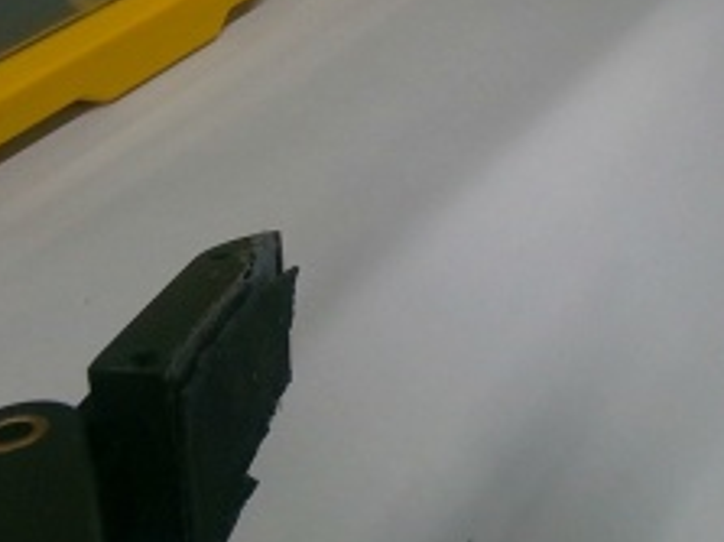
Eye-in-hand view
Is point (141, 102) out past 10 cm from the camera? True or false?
true

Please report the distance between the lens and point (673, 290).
20.3 cm, roughly.

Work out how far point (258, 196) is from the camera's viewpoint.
Roughly 23.5 cm.

